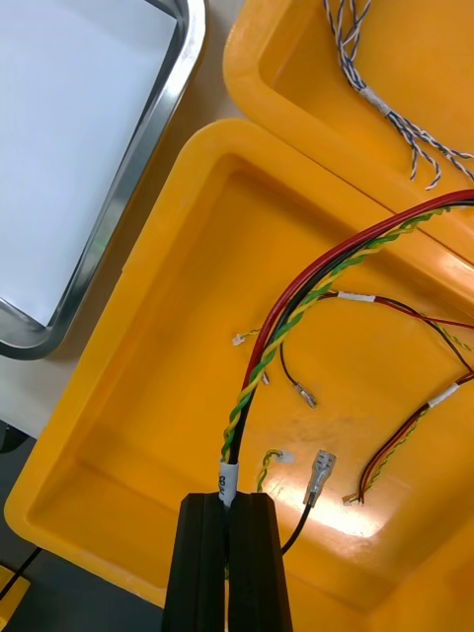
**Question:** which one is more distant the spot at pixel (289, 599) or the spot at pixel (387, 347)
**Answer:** The spot at pixel (289, 599)

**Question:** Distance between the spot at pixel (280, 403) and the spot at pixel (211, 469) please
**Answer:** 8.3 cm

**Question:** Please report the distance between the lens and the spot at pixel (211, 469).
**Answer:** 31.5 cm

